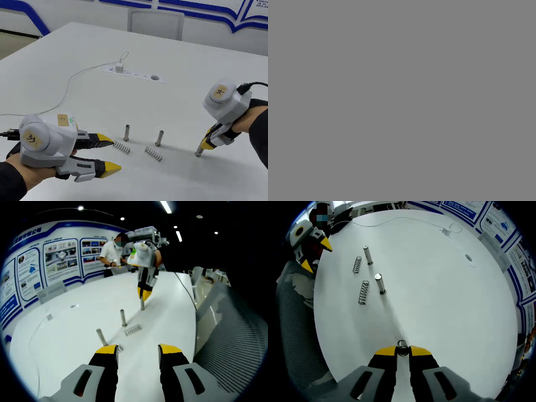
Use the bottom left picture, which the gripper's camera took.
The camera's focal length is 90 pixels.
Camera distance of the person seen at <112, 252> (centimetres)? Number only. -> 130.5
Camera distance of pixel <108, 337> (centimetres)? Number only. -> 23.8
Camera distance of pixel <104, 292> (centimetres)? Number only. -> 61.6
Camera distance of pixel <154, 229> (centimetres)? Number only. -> 162.6
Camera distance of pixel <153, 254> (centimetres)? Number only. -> 24.3
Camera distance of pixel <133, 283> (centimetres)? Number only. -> 77.7
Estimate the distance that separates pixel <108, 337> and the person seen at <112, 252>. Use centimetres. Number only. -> 147.4
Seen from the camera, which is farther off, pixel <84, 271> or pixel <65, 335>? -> pixel <84, 271>
